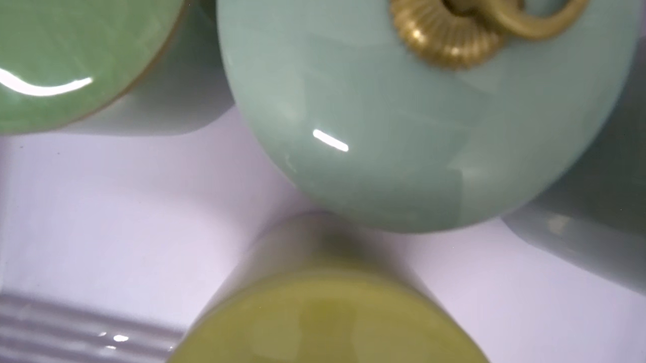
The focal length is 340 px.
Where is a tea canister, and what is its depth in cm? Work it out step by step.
Location: (424, 99)
Edges: (225, 67), (627, 67)
Size in the image = 627 - 225 = 402 px
Actual size: about 7.4 cm
Distance from the camera = focal length * actual size / size in the image = 340 * 7.4 / 402 = 6.3 cm
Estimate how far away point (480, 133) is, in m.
0.061
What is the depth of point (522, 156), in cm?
6.3
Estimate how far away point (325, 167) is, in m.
0.063
